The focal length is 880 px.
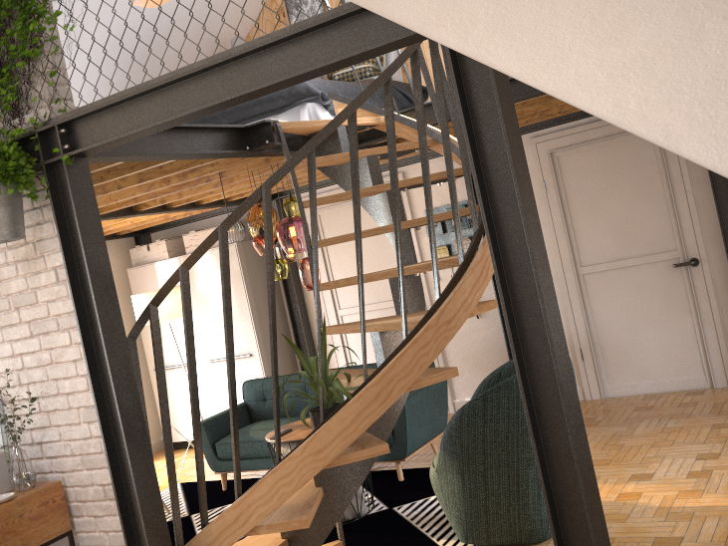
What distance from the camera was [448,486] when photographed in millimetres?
4737

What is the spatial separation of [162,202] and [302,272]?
1.60m

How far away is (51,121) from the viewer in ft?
12.3

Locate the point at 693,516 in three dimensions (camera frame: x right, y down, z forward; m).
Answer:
(1.69, 1.25, 4.61)

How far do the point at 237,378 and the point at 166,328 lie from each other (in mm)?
999

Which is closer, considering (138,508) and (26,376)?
(138,508)

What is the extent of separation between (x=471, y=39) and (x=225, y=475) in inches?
265

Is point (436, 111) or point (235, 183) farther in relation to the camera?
point (235, 183)

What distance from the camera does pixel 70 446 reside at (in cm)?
402

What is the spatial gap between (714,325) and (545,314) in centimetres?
490

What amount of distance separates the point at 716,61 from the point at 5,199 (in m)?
3.46

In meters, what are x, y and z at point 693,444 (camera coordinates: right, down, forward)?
(2.13, 1.11, 5.80)

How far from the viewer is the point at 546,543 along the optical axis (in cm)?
466

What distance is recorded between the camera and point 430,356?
12.5 ft

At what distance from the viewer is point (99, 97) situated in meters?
7.80

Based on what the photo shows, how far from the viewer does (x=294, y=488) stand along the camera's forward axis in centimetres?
368

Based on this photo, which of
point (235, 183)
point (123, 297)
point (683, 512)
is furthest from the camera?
point (123, 297)

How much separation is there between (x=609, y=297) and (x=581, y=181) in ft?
3.28

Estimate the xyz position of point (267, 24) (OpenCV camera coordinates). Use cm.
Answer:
(-96, -248, 871)

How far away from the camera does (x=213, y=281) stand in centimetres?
879

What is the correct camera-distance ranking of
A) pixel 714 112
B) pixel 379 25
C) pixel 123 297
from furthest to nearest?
pixel 123 297, pixel 379 25, pixel 714 112

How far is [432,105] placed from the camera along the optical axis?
5.14 meters

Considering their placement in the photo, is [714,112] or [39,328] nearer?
[714,112]
